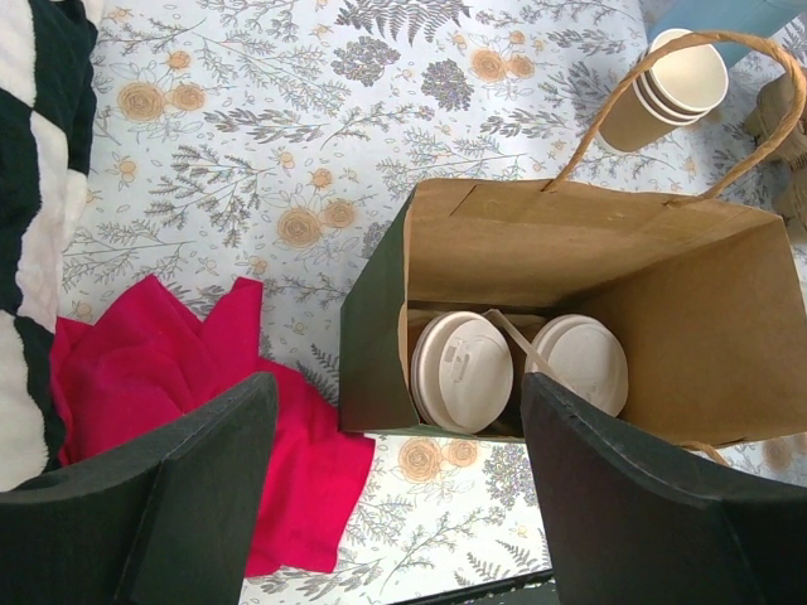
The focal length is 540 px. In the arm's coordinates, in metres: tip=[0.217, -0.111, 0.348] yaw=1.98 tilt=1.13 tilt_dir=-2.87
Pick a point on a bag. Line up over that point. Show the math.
Bag: pixel (665, 264)
Spot straight below the gripper: (301, 419)
Gap right in the image: about 0.226 m
Gap up in the image: about 0.101 m
Image right, in the arm's axes = (cos(yaw), sin(yaw)) = (cos(1.98), sin(1.98)) = (-0.398, 0.917)
Image up, in the arm's axes = (-sin(yaw), cos(yaw)) = (-0.917, -0.398)
Move = gap right * image right + gap up * image up = 0.226 * (-0.398, 0.917) + 0.101 * (-0.917, -0.398) = (-0.183, 0.167) m
Target = tip + move = (0.217, -0.111) + (-0.183, 0.167) = (0.034, 0.056) m
Length of the move = sqrt((-0.183)^2 + 0.167^2) = 0.248 m
Lined up already (within 0.02 m)? 0.248 >= 0.02, so no
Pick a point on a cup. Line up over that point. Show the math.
Cup: pixel (460, 356)
Spot straight below the gripper: (301, 419)
Gap right in the image: about 0.097 m
Gap up in the image: about 0.041 m
Image right, in the arm's axes = (cos(yaw), sin(yaw)) = (cos(1.98), sin(1.98)) = (-0.398, 0.917)
Image up, in the arm's axes = (-sin(yaw), cos(yaw)) = (-0.917, -0.398)
Move = gap right * image right + gap up * image up = 0.097 * (-0.398, 0.917) + 0.041 * (-0.917, -0.398) = (-0.076, 0.073) m
Target = tip + move = (0.217, -0.111) + (-0.076, 0.073) = (0.141, -0.038) m
Length of the move = sqrt((-0.076)^2 + 0.073^2) = 0.105 m
Lined up already (within 0.02 m)? 0.105 >= 0.02, so no
